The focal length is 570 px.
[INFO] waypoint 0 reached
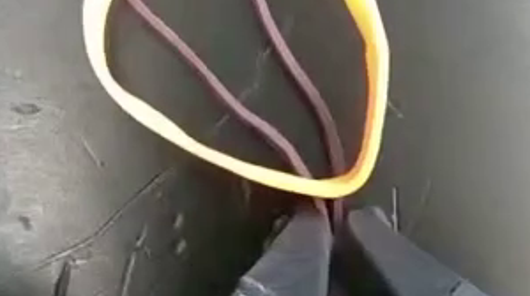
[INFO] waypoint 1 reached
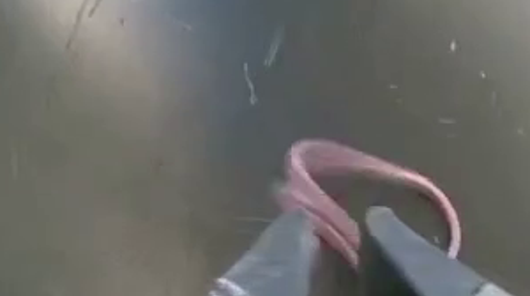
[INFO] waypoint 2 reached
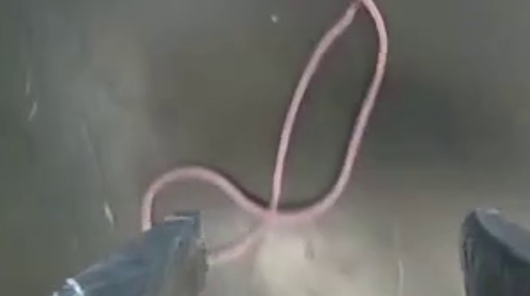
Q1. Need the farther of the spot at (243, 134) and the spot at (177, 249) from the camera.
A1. the spot at (243, 134)

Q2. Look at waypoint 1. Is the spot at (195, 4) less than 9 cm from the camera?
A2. no

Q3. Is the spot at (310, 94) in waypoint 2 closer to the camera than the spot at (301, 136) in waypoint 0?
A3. no

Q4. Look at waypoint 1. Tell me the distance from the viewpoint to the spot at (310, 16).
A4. 18.8 cm

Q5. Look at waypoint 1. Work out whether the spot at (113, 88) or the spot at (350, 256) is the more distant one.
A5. the spot at (113, 88)

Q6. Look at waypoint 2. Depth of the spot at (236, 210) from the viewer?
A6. 19.6 cm

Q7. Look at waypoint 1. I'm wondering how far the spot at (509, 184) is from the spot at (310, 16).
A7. 8.2 cm

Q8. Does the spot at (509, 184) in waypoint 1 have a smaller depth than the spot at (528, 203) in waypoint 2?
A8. yes

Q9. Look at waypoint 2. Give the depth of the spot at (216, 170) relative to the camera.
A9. 19.5 cm

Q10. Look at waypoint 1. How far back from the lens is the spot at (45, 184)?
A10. 17.4 cm

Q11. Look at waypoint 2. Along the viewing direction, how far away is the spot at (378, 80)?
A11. 18.4 cm

